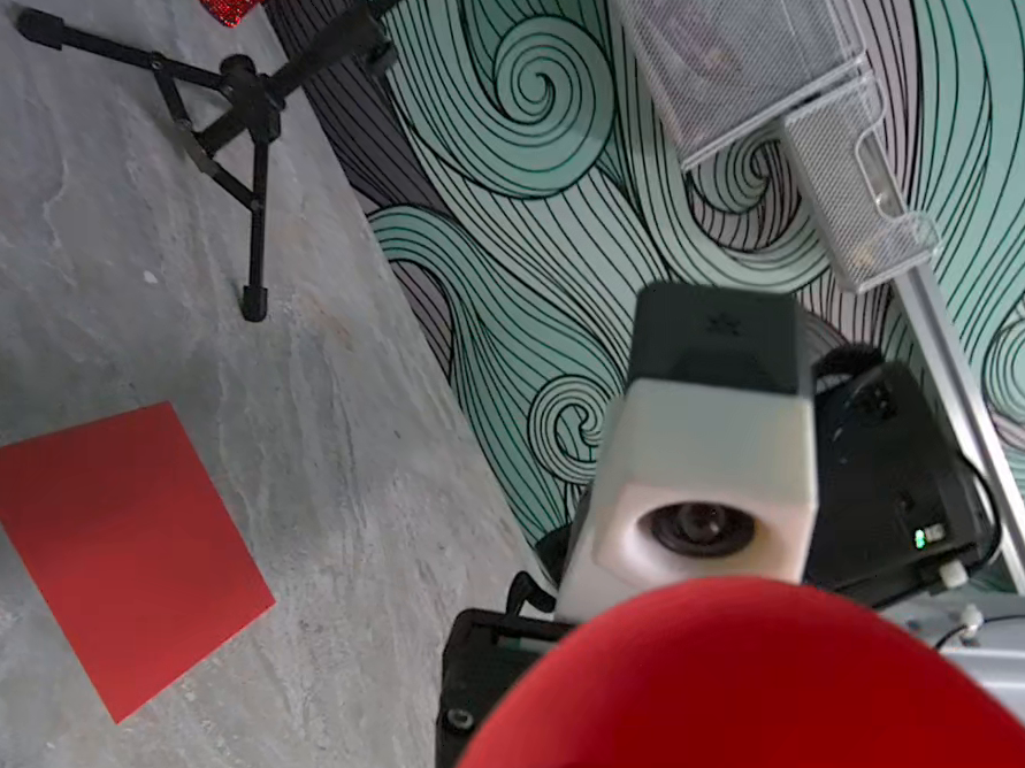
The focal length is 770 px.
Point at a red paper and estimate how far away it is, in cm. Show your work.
Position in the image: (107, 504)
Edge pixels: (66, 430), (197, 661)
Size in the image = sqrt((197 - 66)^2 + (661 - 430)^2) = 266 px
True size: about 11.9 cm
Depth = focal length * true size / size in the image = 770 * 11.9 / 266 = 34.4 cm
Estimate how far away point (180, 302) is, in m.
0.464
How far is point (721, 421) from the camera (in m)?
0.135
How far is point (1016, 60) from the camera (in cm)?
63.7
